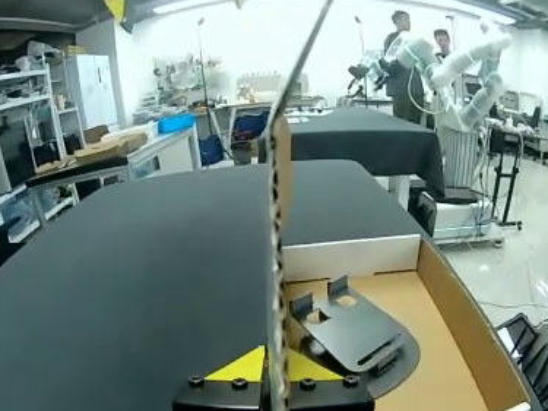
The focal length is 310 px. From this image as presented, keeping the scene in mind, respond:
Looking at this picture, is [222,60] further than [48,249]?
Yes

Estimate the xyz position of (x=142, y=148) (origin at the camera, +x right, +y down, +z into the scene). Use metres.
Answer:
(-0.664, -0.303, 1.452)

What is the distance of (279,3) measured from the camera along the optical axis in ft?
12.886

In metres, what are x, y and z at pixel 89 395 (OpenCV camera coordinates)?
(-0.148, 0.146, 0.177)

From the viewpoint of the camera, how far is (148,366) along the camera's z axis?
0.210m

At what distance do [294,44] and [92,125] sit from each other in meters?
3.047

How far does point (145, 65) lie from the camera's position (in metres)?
4.363

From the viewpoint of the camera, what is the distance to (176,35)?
13.785ft

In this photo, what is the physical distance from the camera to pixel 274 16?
402.7 centimetres

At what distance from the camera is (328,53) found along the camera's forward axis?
4.197 m

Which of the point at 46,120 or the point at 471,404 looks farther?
the point at 46,120

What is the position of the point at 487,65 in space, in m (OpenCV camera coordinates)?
(1.109, -0.780, 1.213)

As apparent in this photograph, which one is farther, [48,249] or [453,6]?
[453,6]

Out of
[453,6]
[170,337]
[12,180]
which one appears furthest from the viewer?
[453,6]

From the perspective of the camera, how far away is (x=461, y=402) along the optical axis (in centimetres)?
14.7

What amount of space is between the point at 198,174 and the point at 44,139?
10.881 feet

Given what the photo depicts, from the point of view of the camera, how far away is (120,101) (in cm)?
399.7

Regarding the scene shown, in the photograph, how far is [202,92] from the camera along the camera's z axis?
4.566m

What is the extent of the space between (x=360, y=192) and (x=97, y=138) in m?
1.901

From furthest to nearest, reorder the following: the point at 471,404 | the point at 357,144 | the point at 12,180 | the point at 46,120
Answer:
1. the point at 46,120
2. the point at 12,180
3. the point at 357,144
4. the point at 471,404

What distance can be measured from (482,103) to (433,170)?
0.756 meters

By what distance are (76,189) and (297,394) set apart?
3879 mm

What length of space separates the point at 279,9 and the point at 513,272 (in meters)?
4.418
